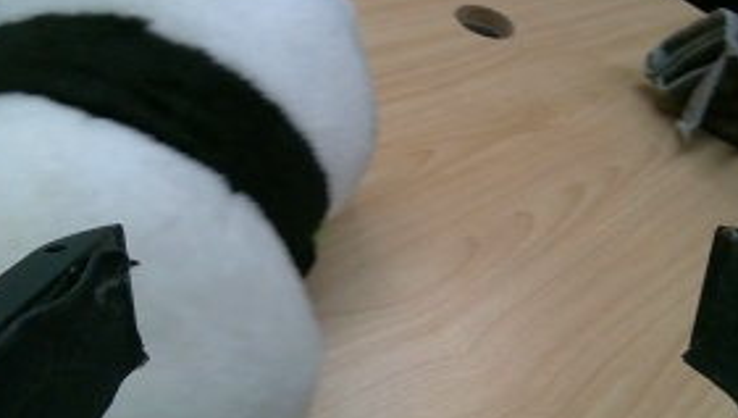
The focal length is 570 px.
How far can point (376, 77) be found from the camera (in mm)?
374

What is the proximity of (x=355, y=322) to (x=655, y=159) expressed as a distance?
9.78 inches

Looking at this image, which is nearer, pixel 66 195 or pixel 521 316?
pixel 66 195

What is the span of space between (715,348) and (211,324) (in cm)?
10.3

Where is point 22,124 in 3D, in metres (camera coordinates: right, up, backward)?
(-0.084, 0.020, -0.136)

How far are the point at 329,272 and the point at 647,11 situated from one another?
443mm

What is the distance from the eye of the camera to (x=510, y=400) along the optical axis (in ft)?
0.767

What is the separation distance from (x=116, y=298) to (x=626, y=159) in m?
0.355

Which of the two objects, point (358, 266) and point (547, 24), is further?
point (547, 24)

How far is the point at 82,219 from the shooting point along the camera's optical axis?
12.7 cm

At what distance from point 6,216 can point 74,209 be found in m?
0.014

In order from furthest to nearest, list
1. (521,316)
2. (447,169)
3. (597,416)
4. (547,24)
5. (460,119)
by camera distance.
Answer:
(547,24)
(460,119)
(447,169)
(521,316)
(597,416)

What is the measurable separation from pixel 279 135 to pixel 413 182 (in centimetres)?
15.1

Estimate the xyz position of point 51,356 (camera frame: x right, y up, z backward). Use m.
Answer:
(-0.038, -0.018, -0.067)

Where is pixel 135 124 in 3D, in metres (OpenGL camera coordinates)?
(-0.061, 0.022, -0.148)

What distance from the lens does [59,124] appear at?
13.8 centimetres

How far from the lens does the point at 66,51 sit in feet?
0.512

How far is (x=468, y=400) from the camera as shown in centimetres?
23.0

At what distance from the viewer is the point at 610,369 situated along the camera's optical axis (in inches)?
10.06

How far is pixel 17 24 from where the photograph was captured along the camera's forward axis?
166 millimetres

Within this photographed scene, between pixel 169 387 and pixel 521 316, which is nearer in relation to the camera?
pixel 169 387

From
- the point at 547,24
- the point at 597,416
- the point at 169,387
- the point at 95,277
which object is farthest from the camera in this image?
the point at 547,24

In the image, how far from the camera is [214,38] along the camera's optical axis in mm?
165
